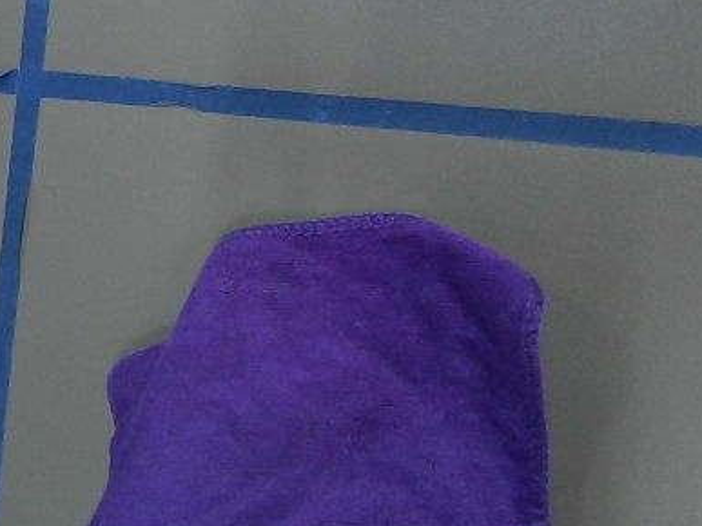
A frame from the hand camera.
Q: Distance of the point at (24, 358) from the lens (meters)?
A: 0.315
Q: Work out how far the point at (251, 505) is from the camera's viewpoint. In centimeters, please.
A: 24.0
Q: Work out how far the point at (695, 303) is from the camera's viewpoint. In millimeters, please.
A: 268
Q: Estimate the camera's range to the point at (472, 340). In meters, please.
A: 0.277
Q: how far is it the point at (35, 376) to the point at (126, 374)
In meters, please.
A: 0.043
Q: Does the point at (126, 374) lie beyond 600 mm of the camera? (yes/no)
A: no
